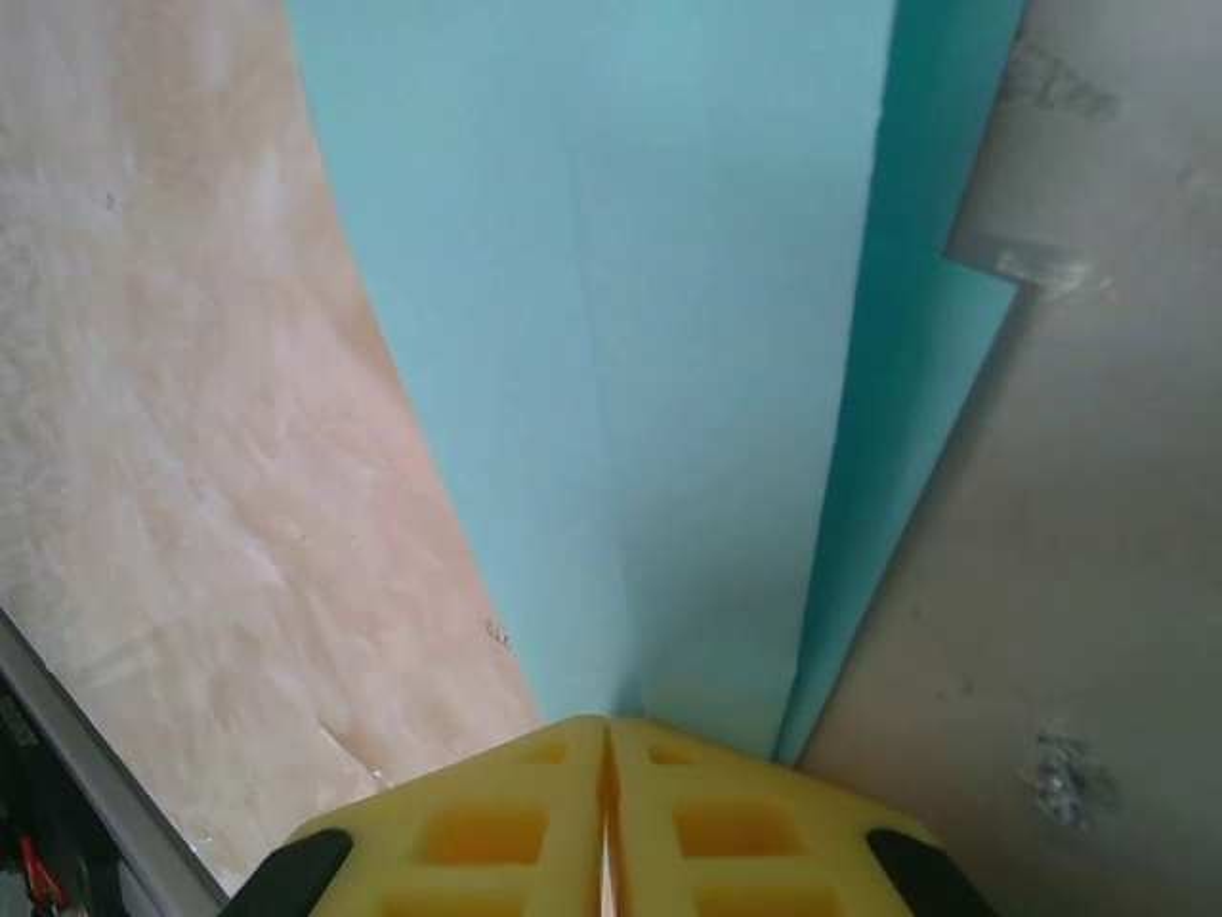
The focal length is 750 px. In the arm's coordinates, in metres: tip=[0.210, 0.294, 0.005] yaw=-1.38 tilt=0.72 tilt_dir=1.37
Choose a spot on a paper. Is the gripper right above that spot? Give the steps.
Paper: pixel (600, 199)
Where the gripper would land: (616, 750)
Gap right in the image: about 0.000 m
Gap up in the image: about 0.065 m
Image right, in the arm's axes = (cos(yaw), sin(yaw)) = (cos(-1.38), sin(-1.38)) = (0.190, -0.982)
Image up, in the arm's axes = (-sin(yaw), cos(yaw)) = (0.982, 0.190)
Move = gap right * image right + gap up * image up = 0.000 * (0.190, -0.982) + 0.065 * (0.982, 0.190) = (0.064, 0.012) m
Target = tip + move = (0.210, 0.294) + (0.064, 0.012) = (0.274, 0.306) m
Distance to move = sqrt(0.064^2 + 0.012^2) = 0.065 m
Lined up (within 0.02 m)? 0.065 >= 0.02, so no
